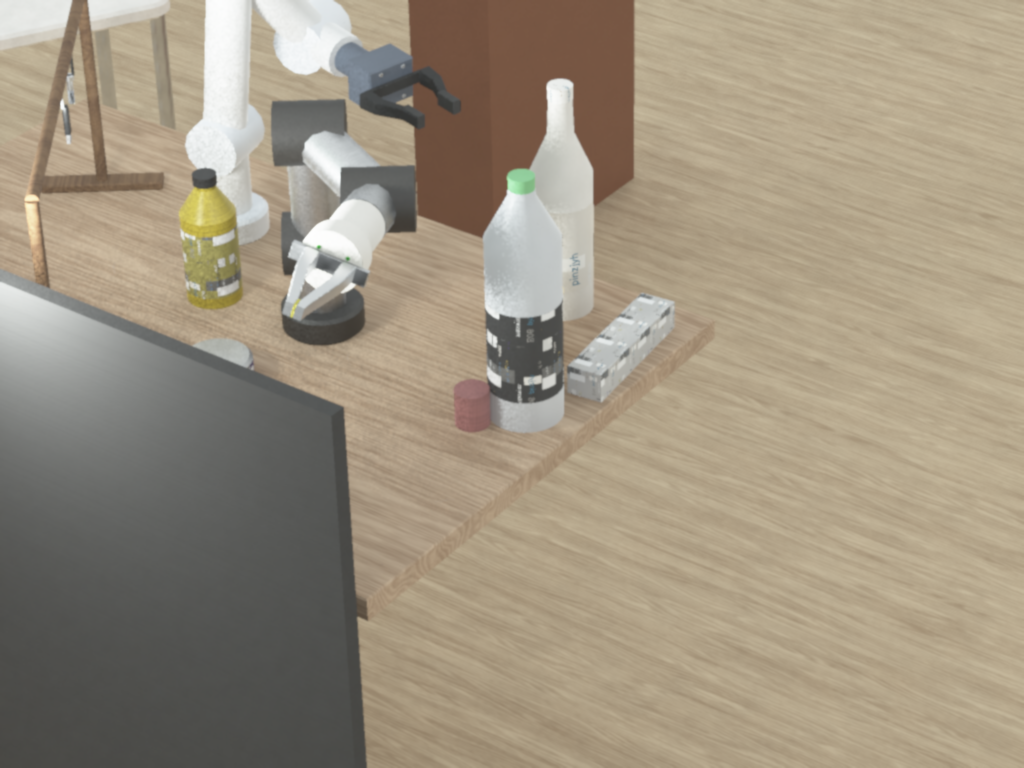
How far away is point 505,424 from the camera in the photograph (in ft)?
10.436

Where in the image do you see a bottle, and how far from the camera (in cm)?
(568, 198), 328.7 cm

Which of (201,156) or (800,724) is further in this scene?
(800,724)

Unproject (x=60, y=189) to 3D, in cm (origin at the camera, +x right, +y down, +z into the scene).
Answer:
(-59.6, -25.7, 366.7)

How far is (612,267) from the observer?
4986 millimetres

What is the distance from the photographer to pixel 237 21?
11.105 feet

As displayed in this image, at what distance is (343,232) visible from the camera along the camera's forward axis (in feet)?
9.805

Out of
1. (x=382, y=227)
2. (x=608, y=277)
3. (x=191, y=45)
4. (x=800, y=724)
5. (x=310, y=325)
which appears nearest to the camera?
(x=382, y=227)

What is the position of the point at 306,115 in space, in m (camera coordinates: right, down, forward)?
(-0.235, -0.308, 3.184)

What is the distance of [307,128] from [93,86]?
525 millimetres

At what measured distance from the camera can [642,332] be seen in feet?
10.769

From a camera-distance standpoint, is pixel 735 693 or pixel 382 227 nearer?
pixel 382 227

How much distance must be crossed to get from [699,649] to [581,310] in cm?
86.0

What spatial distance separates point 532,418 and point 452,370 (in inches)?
6.47

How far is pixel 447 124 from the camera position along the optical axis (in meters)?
4.852

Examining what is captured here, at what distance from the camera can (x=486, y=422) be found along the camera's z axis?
3183mm

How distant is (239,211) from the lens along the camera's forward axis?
11.612 feet

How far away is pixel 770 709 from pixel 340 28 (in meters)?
1.176
